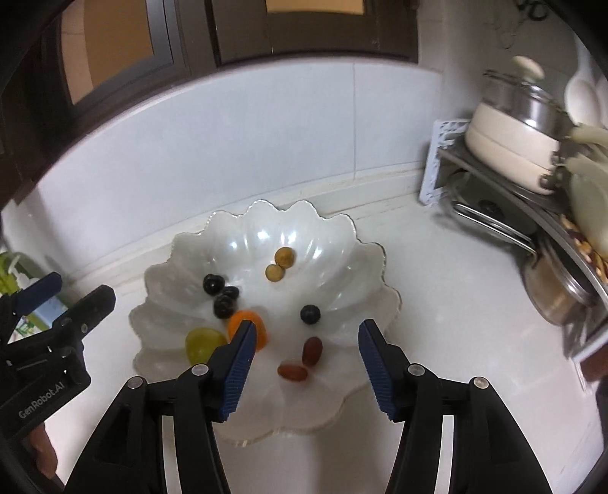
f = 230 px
Input: what depth is the surface at x=178, y=241 at
I need it in inches.
Output: Approximately 10.9 inches.
Input: Tell me which of the surface at x=209, y=156 and the surface at x=415, y=167 is more distant from the lens.
Output: The surface at x=415, y=167 is more distant.
Input: Work out how far the surface at x=445, y=211 is from the camera's viewpoint. I need it in inches.
Output: 15.0 inches.
